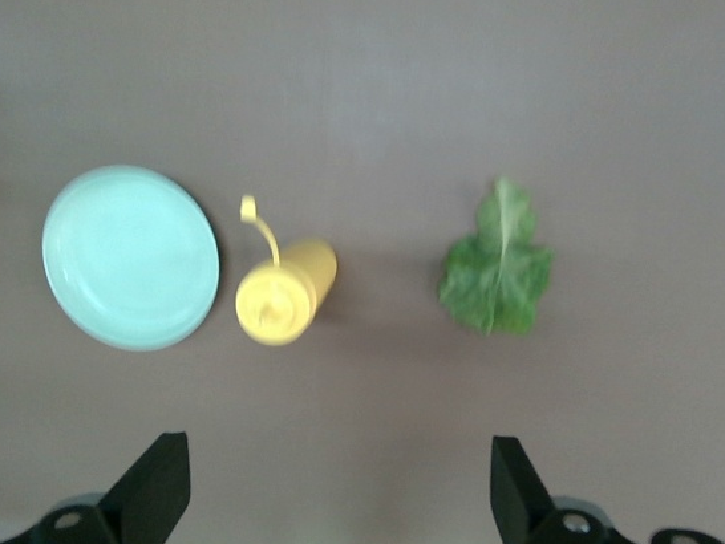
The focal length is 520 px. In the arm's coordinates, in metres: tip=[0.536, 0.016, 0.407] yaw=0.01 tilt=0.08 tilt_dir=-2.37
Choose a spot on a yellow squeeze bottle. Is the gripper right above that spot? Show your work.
Yellow squeeze bottle: at (283, 292)
Spot straight below the gripper: (387, 252)
Gap right in the image ≈ -0.076 m
Gap up in the image ≈ -0.005 m
Image right, in the arm's axes = (cos(yaw), sin(yaw)) = (cos(0.01), sin(0.01)) = (1.000, 0.010)
Image up, in the arm's axes = (-sin(yaw), cos(yaw)) = (-0.010, 1.000)
Move = gap right × image right + gap up × image up = -0.076 × (1.000, 0.010) + (-0.005) × (-0.010, 1.000) = (-0.076, -0.006) m
Target = tip + move = (0.536, 0.016) + (-0.076, -0.006) = (0.460, 0.010) m
Distance to move = √((-0.076)² + (-0.006)²) = 0.076 m
Lined up (within 0.02 m)? 0.076 ≥ 0.02, so no
